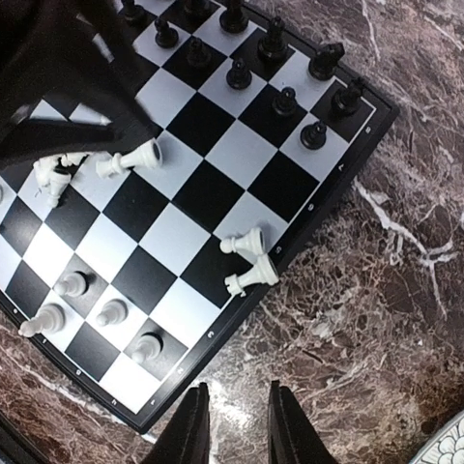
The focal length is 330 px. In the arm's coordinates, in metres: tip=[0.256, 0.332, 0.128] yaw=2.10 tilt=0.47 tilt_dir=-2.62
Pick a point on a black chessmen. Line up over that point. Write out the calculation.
Black chessmen: pixel (322, 65)
Where the gripper would land: (238, 324)
Error right in the picture ~ 0.051 m
Error up in the picture ~ 0.155 m
Picture right, in the arm's axes = (cos(yaw), sin(yaw)) = (cos(2.10), sin(2.10)) = (-0.505, 0.863)
Picture up, in the arm's axes = (-sin(yaw), cos(yaw)) = (-0.863, -0.505)
Move = error right * picture right + error up * picture up = 0.051 * (-0.505, 0.863) + 0.155 * (-0.863, -0.505) = (-0.160, -0.034) m
Goal = tip + move = (0.256, 0.332) + (-0.160, -0.034) = (0.096, 0.298) m
Distance to move = sqrt((-0.160)**2 + (-0.034)**2) = 0.164 m
Lined up before the move (within 0.02 m)? 0.164 >= 0.02, so no
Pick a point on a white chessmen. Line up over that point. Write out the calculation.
White chessmen: pixel (73, 285)
Where the gripper would land: (238, 324)
Error right in the picture ~ -0.101 m
Error up in the picture ~ 0.022 m
Picture right, in the arm's axes = (cos(yaw), sin(yaw)) = (cos(2.10), sin(2.10)) = (-0.505, 0.863)
Picture up, in the arm's axes = (-sin(yaw), cos(yaw)) = (-0.863, -0.505)
Move = error right * picture right + error up * picture up = -0.101 * (-0.505, 0.863) + 0.022 * (-0.863, -0.505) = (0.032, -0.098) m
Goal = tip + move = (0.256, 0.332) + (0.032, -0.098) = (0.288, 0.234) m
Distance to move = sqrt(0.032**2 + (-0.098)**2) = 0.103 m
Lined up before the move (within 0.02 m)? 0.103 >= 0.02, so no
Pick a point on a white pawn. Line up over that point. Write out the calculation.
White pawn: pixel (49, 319)
Where the gripper would land: (238, 324)
Error right in the picture ~ -0.121 m
Error up in the picture ~ 0.000 m
Picture right, in the arm's axes = (cos(yaw), sin(yaw)) = (cos(2.10), sin(2.10)) = (-0.505, 0.863)
Picture up, in the arm's axes = (-sin(yaw), cos(yaw)) = (-0.863, -0.505)
Move = error right * picture right + error up * picture up = -0.121 * (-0.505, 0.863) + 0.000 * (-0.863, -0.505) = (0.061, -0.104) m
Goal = tip + move = (0.256, 0.332) + (0.061, -0.104) = (0.317, 0.228) m
Distance to move = sqrt(0.061**2 + (-0.104)**2) = 0.121 m
Lined up before the move (within 0.02 m)? 0.121 >= 0.02, so no
